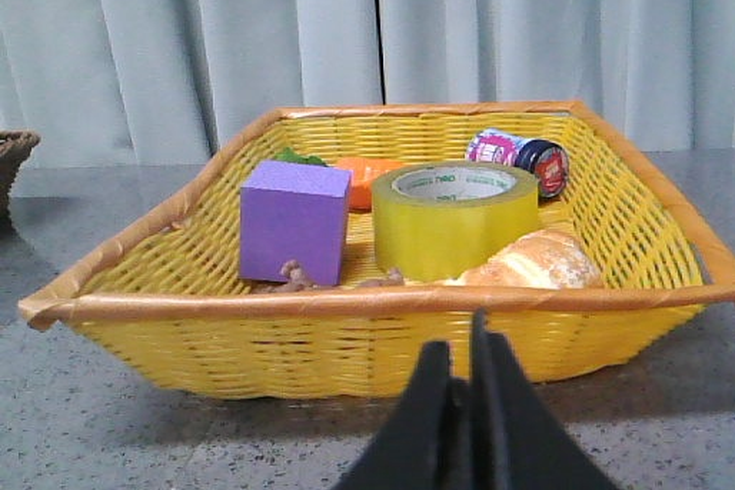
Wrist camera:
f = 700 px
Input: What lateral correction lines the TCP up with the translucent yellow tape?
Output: Left: 2 millimeters
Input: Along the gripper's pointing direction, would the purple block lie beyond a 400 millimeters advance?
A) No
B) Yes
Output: A
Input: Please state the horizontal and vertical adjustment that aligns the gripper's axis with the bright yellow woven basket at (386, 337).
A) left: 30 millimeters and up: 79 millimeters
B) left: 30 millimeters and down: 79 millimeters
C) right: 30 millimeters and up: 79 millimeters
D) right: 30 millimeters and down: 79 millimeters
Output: B
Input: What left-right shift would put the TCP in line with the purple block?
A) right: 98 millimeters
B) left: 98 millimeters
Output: B
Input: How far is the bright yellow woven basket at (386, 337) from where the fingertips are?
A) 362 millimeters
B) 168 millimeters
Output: B
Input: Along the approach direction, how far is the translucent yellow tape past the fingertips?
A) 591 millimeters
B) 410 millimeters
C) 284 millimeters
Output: C
